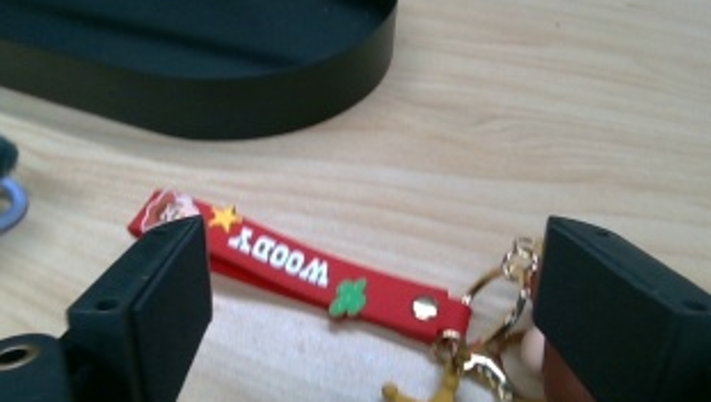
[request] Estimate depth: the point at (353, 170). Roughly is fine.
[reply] The depth is 192 millimeters.
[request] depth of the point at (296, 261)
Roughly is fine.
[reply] The camera is 153 millimeters from the point at (296, 261).
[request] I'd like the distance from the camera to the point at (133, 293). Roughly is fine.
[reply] The camera is 68 millimeters from the point at (133, 293).
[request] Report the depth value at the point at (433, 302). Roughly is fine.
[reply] Roughly 147 millimeters.
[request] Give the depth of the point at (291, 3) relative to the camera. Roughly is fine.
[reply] Maybe 277 millimeters.
